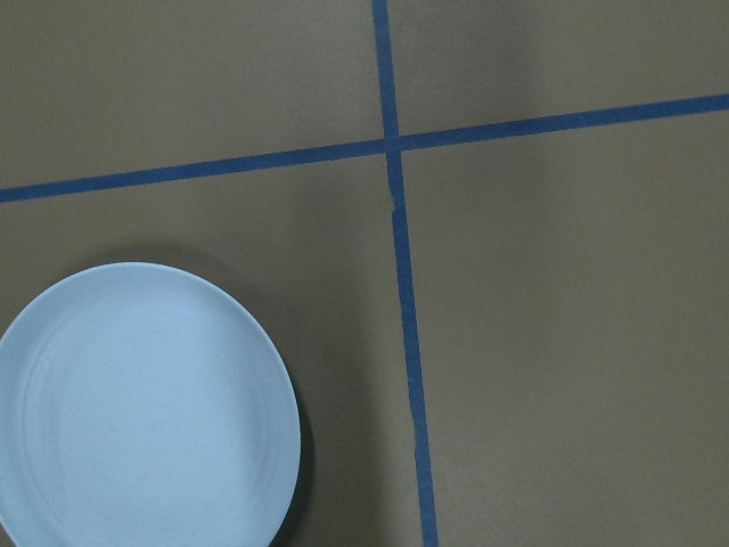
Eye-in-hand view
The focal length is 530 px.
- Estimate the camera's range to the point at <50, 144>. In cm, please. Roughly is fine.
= 39
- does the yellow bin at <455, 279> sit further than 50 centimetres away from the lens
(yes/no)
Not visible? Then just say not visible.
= not visible
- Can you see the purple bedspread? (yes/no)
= No.
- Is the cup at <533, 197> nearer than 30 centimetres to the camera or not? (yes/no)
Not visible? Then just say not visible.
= not visible
